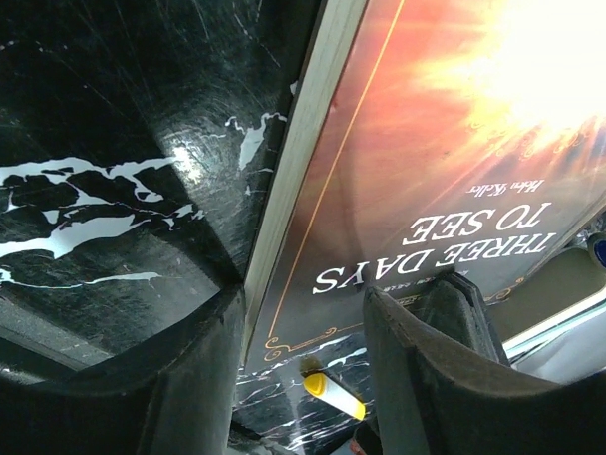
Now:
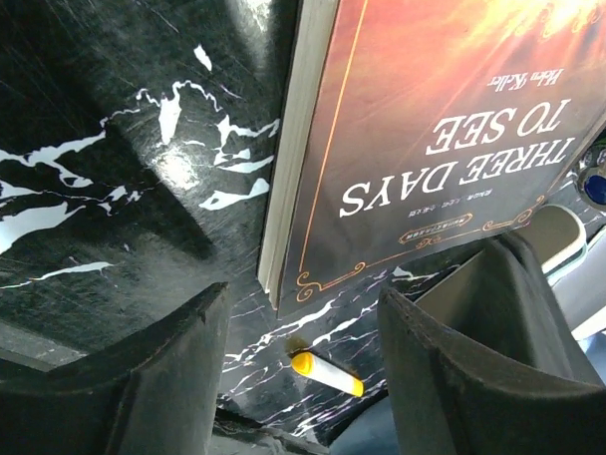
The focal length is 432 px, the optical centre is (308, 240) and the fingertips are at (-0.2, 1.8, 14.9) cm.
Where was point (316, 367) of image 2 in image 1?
[326, 388]
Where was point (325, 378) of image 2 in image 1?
[332, 399]
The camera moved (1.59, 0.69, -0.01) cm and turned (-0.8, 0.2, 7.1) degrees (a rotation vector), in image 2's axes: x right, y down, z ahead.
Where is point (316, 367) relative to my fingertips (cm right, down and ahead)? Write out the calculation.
Match in image 1: (326, 388)
Lens distortion: small
Without the rotation = (326, 388) rotated by (0.8, -0.2, -7.1) degrees = (342, 378)
Disparity in x = 342 − 316 = 26 px
Pixels from centre = 342 − 308 = 34 px
Depth = (focal length × move right − pixels from centre × move ahead) ÷ disparity = (432 × 1.59 − 34 × (-0.01)) ÷ 26 = (686.88 − (-0.34)) ÷ 26 = 687.22 ÷ 26 = 26.4 cm
Right of the camera = (x − centre x) × depth ÷ focal length = (316 − 308) × 26.4 ÷ 432 = 0.5 cm
Down from the camera = (y − centre y) × depth ÷ focal length = (367 − 240) × 26.4 ÷ 432 = 7.8 cm
Offset = (right, down, depth) − fingertips = (0.5, 7.8, 26.4) − (-0.2, 1.8, 14.9) = (0.7, 6.0, 11.5) cm
Between the fingers? no
